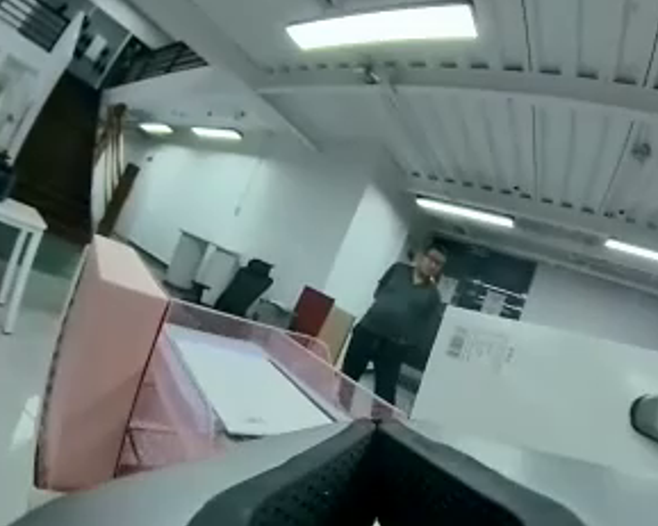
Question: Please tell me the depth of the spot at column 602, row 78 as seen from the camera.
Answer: 1.53 m

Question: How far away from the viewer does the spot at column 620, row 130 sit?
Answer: 1.83 m

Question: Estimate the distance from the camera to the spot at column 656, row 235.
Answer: 2.61 m

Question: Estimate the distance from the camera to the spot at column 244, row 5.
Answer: 2.36 m

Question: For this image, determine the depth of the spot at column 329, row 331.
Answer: 3.62 m

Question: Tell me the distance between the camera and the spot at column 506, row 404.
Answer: 0.20 m

